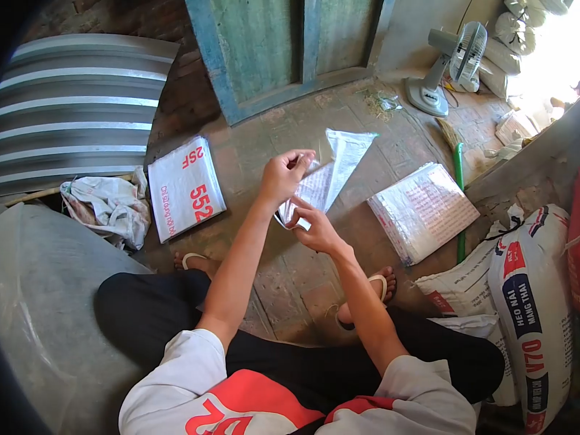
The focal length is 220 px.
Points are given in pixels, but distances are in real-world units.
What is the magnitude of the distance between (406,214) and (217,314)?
2.014ft

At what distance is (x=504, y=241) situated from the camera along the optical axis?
14.87 inches

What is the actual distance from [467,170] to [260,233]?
0.965 metres

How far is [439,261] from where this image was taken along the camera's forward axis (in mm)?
679

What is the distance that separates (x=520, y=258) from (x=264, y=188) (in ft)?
1.824

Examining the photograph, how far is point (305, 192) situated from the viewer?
24.03 inches

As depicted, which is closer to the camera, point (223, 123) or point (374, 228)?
point (374, 228)

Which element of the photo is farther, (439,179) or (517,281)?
(439,179)

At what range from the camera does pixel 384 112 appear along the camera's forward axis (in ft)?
2.851

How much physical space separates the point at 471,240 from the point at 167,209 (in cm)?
120.3

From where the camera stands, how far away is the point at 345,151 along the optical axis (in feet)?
2.146

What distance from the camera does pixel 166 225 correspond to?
28.45 inches

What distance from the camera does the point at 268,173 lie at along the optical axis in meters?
0.397

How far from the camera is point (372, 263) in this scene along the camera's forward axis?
2.292ft

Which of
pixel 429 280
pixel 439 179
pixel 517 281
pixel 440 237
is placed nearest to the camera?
pixel 517 281

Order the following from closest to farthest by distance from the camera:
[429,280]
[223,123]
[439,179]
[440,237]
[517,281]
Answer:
[517,281] → [429,280] → [440,237] → [439,179] → [223,123]

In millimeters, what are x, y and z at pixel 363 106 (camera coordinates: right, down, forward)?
(327, -515, 894)

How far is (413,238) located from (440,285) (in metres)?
0.187

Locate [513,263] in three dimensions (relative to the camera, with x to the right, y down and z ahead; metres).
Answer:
(0.471, 0.104, 0.284)

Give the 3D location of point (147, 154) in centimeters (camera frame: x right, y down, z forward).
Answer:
(-67.4, -28.7, 85.7)

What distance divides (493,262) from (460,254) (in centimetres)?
33.7

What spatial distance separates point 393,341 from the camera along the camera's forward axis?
0.347 m
